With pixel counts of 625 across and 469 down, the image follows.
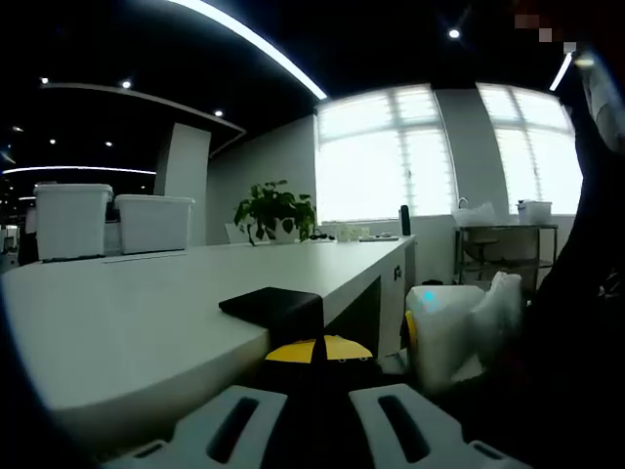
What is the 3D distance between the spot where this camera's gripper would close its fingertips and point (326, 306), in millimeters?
22

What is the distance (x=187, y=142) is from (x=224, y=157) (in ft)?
4.096

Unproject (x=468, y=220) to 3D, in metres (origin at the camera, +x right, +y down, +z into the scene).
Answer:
(1.415, -0.168, 1.576)

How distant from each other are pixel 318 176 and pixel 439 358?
2.774 metres

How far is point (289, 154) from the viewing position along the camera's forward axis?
9.604 ft

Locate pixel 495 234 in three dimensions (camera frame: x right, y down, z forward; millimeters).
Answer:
(1731, -40, 1465)

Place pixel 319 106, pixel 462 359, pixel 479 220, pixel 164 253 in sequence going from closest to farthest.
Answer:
pixel 462 359 → pixel 164 253 → pixel 479 220 → pixel 319 106

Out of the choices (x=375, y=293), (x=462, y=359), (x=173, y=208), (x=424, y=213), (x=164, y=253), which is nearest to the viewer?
(x=462, y=359)

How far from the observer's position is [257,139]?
128.37 inches

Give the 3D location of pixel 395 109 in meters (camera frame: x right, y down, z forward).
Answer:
(0.998, -1.665, 2.164)

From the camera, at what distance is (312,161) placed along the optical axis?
2737 mm

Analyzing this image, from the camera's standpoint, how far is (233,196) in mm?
3543

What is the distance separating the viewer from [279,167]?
3.015 m

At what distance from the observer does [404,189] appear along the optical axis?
219.8 centimetres

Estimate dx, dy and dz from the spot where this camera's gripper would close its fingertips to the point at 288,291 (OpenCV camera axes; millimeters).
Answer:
(-20, -12, 19)

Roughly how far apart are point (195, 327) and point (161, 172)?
342.2cm

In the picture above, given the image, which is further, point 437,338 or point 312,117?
point 312,117

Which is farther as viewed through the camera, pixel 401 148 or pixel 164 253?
pixel 401 148

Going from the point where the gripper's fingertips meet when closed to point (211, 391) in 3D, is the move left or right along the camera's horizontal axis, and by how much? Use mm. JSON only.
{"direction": "left", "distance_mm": 41}

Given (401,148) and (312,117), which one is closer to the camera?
(401,148)

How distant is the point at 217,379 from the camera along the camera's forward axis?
6.1 cm

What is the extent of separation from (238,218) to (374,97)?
8.370ft

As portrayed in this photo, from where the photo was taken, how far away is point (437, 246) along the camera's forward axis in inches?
78.67

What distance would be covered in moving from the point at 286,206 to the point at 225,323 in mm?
883

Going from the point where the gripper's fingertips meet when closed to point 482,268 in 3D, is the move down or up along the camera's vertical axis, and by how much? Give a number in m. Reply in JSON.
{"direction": "down", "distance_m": 0.252}

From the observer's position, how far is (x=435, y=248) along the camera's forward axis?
2.012 metres

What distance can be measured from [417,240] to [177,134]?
3641 millimetres
